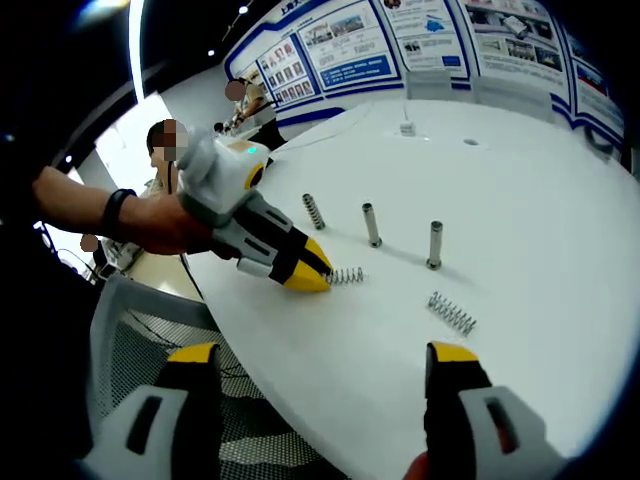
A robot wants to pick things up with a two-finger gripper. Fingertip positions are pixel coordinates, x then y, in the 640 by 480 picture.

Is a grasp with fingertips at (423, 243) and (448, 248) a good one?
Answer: Yes

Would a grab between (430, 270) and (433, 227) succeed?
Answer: Yes

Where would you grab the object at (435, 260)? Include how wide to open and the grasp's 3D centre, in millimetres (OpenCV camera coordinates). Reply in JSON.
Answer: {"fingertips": [[426, 240], [444, 254]], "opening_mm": 25, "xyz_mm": [111, 0, 189]}

